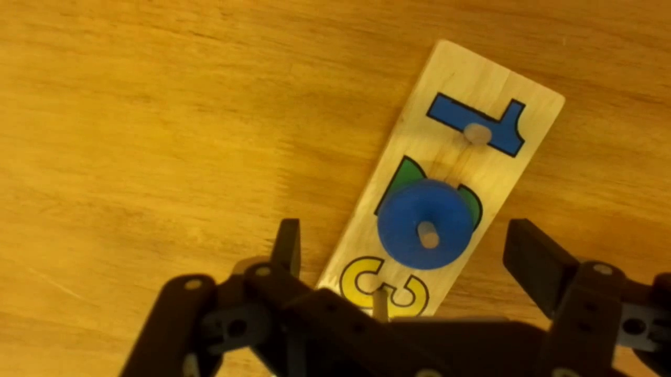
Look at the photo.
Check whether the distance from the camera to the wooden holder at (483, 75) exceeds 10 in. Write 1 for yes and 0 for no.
0
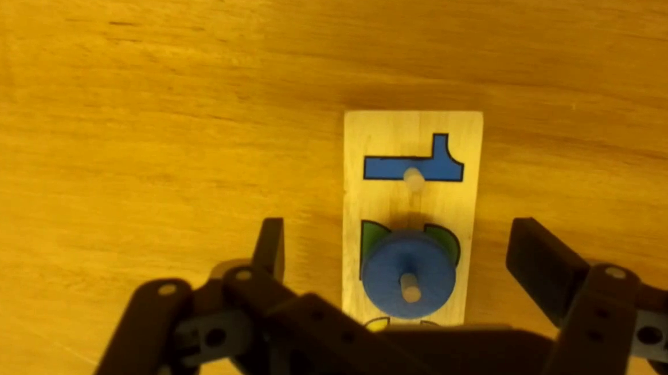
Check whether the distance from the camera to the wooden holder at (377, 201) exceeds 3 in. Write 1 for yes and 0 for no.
1
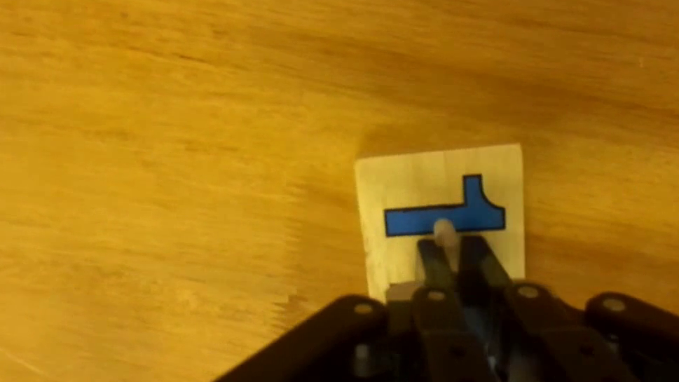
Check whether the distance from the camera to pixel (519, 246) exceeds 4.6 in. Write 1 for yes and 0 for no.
1
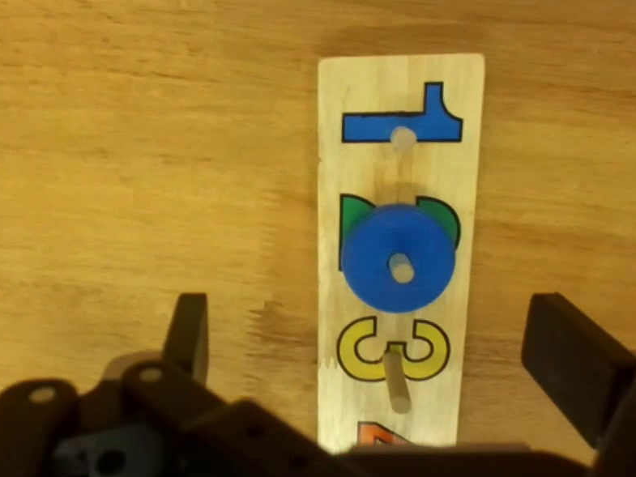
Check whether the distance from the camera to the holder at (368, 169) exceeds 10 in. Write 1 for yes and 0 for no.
0
